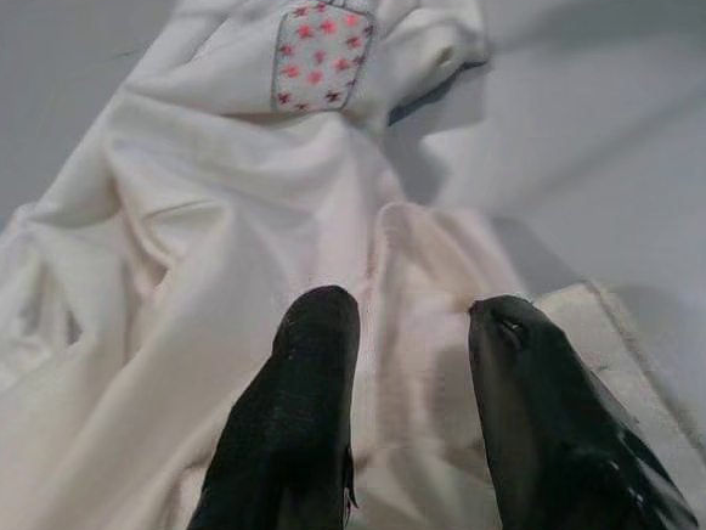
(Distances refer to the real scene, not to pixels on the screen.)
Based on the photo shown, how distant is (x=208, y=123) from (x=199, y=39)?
0.055 m

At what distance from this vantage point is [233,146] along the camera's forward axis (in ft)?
0.583

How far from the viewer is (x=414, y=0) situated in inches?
9.35

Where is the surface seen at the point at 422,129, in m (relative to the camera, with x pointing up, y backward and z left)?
(0.062, -0.228, -0.032)

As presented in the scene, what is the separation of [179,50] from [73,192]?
0.236ft

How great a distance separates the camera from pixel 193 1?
0.224 m

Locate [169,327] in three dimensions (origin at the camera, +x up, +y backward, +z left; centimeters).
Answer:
(-1.7, -13.1, 4.8)

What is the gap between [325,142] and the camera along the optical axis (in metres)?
0.185

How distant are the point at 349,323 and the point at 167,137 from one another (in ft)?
0.404

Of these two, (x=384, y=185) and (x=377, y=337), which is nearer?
(x=377, y=337)

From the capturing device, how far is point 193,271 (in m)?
0.145

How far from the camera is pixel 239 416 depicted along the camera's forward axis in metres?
0.066

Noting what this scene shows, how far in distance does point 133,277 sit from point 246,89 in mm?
80

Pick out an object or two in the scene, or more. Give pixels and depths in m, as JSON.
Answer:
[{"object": "star-print pocket", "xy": [320, 57], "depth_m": 0.192}, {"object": "white shirt", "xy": [198, 261], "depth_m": 0.148}]

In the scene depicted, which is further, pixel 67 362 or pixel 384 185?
pixel 384 185

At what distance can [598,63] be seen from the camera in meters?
0.208

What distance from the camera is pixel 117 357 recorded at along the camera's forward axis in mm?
142

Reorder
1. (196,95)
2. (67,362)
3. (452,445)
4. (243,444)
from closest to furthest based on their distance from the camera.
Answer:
1. (243,444)
2. (452,445)
3. (67,362)
4. (196,95)
